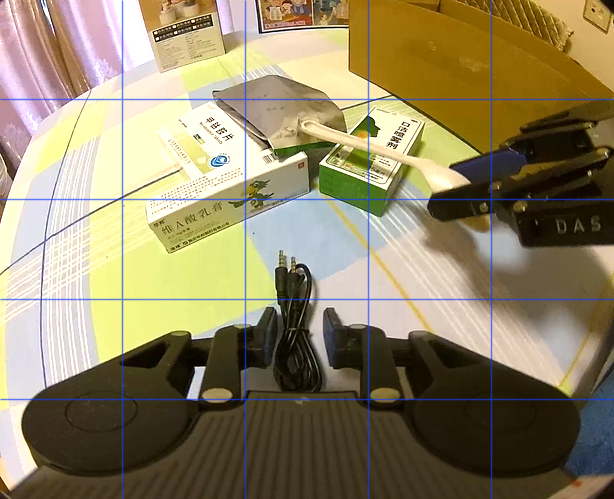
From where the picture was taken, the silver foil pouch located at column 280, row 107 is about 9 inches away.
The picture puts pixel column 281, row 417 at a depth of 2 inches.
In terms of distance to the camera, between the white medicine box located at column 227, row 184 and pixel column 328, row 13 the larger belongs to pixel column 328, row 13.
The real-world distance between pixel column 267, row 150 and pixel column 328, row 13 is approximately 20 inches.
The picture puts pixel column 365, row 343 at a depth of 4 inches.
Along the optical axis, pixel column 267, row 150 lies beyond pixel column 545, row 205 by 5 inches.
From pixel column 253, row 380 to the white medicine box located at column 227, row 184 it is 5 inches.
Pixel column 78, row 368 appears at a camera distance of 6 inches.
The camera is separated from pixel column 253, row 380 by 6 inches.
